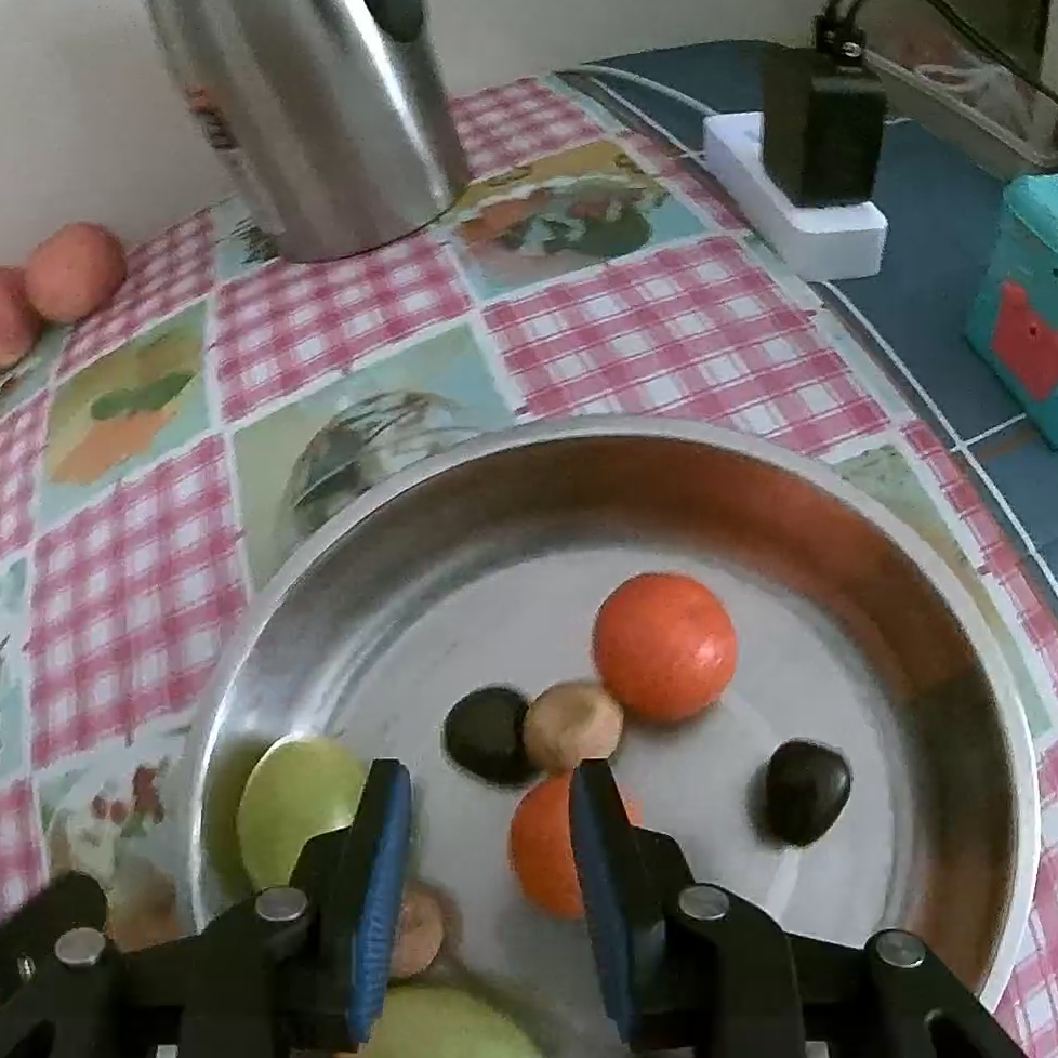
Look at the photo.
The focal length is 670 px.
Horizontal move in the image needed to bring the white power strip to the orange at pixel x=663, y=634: left.
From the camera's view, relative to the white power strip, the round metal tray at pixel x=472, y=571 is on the left.
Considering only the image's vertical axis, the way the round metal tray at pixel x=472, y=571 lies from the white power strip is down.
